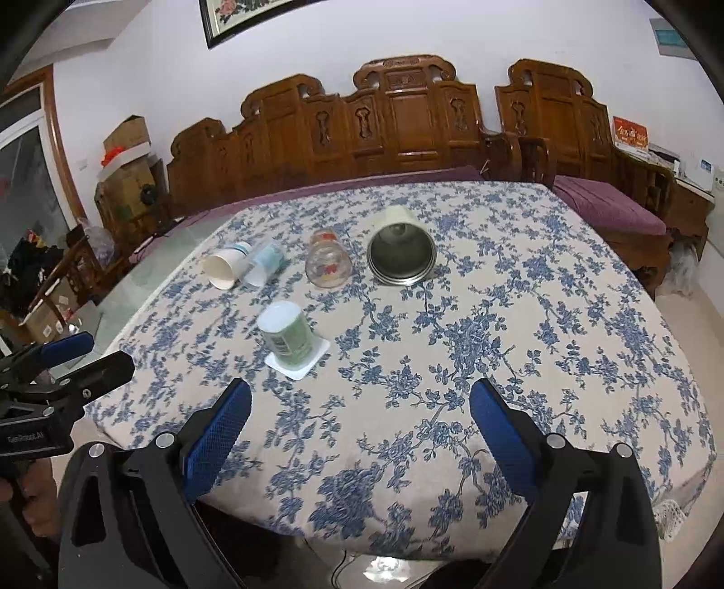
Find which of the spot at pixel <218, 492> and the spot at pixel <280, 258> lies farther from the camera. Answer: The spot at pixel <280, 258>
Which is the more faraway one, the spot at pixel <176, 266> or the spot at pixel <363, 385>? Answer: The spot at pixel <176, 266>
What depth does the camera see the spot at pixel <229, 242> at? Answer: Roughly 653 millimeters
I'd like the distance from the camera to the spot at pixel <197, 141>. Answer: Roughly 1410 millimeters
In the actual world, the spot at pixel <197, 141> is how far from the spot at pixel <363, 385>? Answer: Roughly 1983 millimeters
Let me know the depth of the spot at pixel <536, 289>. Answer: Roughly 318 millimeters
